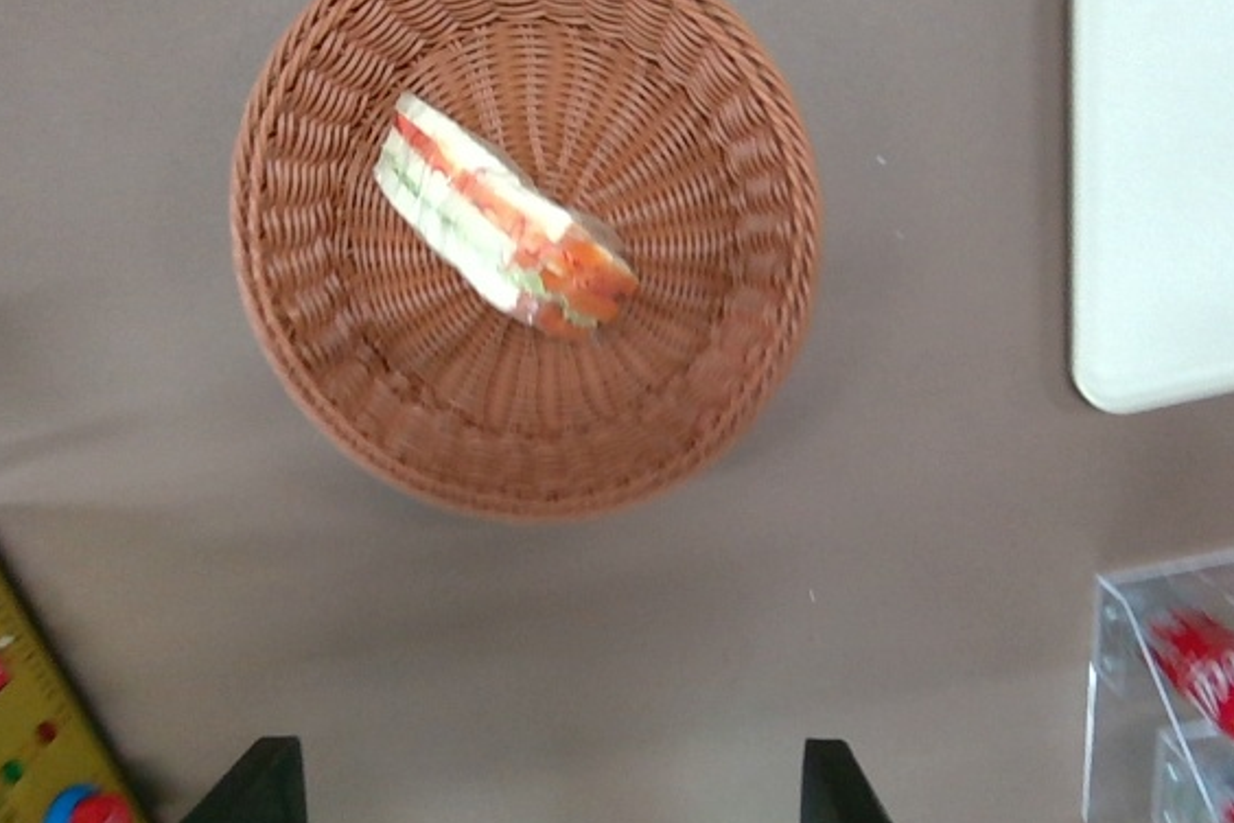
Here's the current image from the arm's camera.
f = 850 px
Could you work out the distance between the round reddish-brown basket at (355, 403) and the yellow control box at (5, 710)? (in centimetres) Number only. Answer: 28.3
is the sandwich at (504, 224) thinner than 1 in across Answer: No
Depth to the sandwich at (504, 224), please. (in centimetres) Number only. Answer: 36.6
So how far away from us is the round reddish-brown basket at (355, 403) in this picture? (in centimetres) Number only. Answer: 46.7
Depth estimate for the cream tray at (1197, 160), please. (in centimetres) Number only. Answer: 47.5
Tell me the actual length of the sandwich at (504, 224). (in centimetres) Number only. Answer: 14.2
